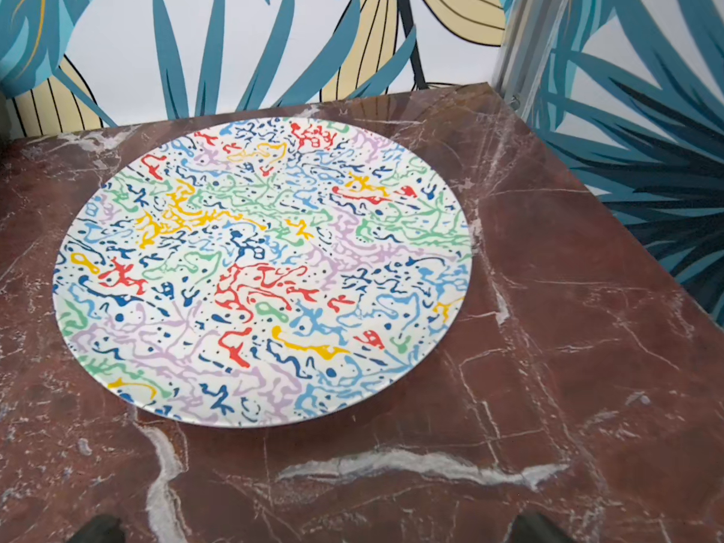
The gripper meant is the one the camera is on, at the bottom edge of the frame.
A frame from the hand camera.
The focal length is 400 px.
### hmm, the plate at x=263, y=267... left of my hand or right? Reply in plain English.
Left, as far as I can tell.

### In the direction the fingers point, how far is the plate at x=263, y=267 ahead of the jaws in millimetres? Reply in plain English.
Around 177 millimetres to go.

